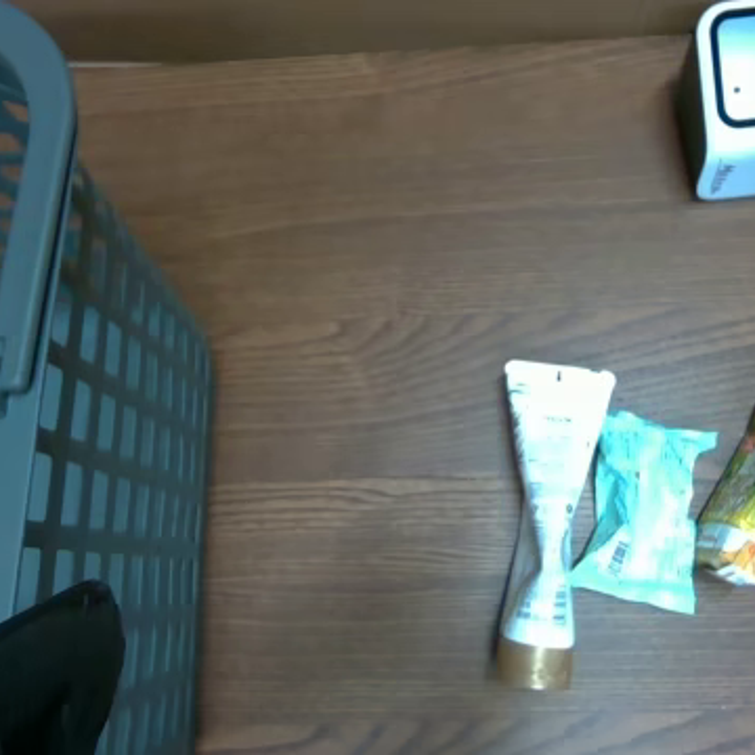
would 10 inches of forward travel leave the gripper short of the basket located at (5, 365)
No.
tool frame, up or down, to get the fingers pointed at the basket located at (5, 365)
In the gripper's frame, the vertical direction toward the basket located at (5, 365) is down.
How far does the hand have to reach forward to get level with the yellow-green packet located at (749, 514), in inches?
The yellow-green packet located at (749, 514) lies ahead of the gripper tips, along the gripper axis, by 10.7 inches.
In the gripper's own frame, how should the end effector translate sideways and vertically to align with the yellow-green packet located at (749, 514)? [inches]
The alignment correction needed for the yellow-green packet located at (749, 514) in the tool frame is 7.0 inches right and 7.5 inches down.
